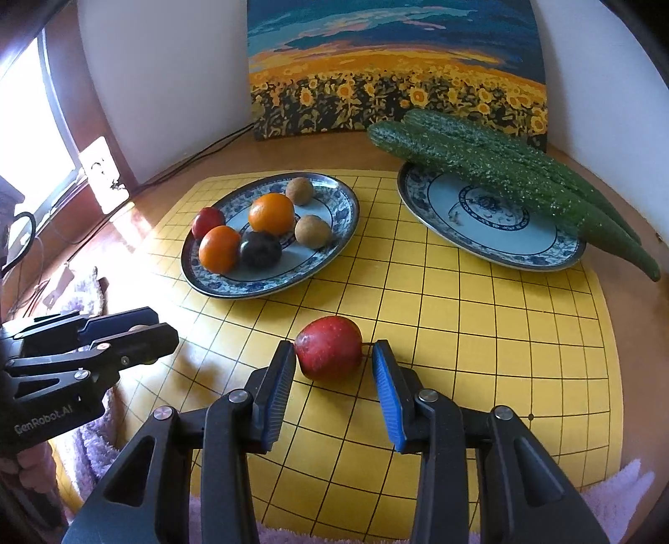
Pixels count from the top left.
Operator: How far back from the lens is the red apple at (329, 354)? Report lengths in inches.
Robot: 4.1in
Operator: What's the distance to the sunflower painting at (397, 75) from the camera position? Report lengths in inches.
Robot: 11.0in
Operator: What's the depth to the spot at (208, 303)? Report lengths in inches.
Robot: 6.6in
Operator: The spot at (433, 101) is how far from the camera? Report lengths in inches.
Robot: 11.3in
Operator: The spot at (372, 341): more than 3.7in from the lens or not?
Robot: Yes
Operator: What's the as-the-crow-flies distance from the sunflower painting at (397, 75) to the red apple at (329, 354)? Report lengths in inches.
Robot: 15.1in
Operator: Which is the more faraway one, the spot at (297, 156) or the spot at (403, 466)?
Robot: The spot at (297, 156)
